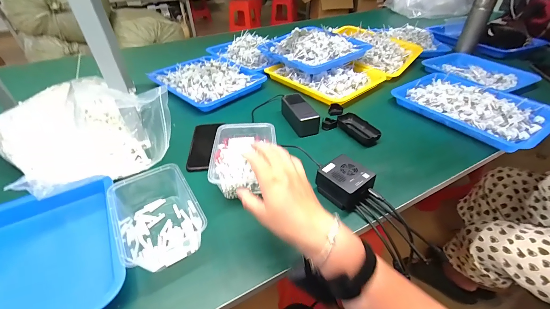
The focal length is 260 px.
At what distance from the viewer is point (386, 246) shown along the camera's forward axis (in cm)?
40.5

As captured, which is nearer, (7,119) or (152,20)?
(7,119)

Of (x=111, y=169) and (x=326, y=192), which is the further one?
(x=111, y=169)

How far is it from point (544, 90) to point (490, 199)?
396mm

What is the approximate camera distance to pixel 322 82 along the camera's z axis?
0.764m

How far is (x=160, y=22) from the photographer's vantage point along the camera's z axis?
6.236ft

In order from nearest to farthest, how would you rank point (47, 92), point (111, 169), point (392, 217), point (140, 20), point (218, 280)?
point (218, 280), point (392, 217), point (111, 169), point (47, 92), point (140, 20)

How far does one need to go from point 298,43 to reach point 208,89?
327 mm

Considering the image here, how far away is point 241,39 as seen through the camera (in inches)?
38.97

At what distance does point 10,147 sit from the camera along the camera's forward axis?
49.8 centimetres

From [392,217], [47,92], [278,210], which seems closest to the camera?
[278,210]

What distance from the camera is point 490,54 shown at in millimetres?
965

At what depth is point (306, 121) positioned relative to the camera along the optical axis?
592mm

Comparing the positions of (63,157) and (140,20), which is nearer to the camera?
(63,157)

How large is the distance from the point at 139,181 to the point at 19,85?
2.714ft

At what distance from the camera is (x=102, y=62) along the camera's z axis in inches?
18.57

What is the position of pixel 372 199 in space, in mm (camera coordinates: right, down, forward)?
(169, 78, 443)

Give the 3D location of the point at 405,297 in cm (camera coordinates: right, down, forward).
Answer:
(14.7, 16.1, 28.7)

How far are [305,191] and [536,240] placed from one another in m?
0.722

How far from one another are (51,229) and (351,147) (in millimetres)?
640

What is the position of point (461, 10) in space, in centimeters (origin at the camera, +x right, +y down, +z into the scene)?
(113.5, -87.6, 155.5)

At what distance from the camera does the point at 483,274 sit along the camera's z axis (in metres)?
0.732

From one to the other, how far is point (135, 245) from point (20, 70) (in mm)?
995
